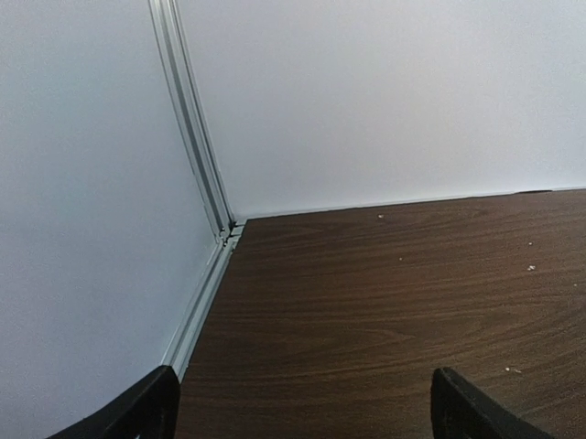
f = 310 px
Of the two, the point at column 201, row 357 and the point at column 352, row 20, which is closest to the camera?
point at column 201, row 357
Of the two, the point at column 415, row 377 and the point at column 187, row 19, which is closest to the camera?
point at column 415, row 377
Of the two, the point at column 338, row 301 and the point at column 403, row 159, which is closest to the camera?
point at column 338, row 301
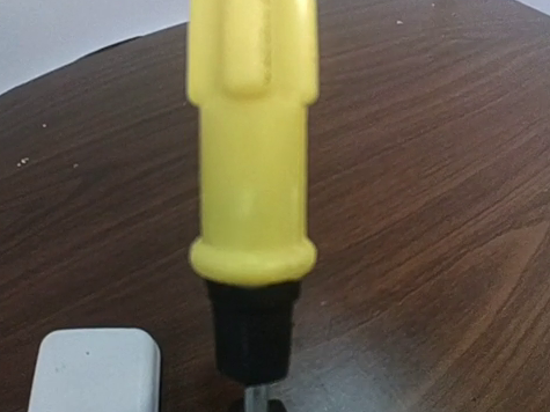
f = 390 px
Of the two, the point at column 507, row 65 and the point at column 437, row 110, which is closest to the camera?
point at column 437, row 110
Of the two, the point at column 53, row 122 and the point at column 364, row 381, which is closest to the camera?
point at column 364, row 381
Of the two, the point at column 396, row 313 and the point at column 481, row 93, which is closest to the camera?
point at column 396, row 313
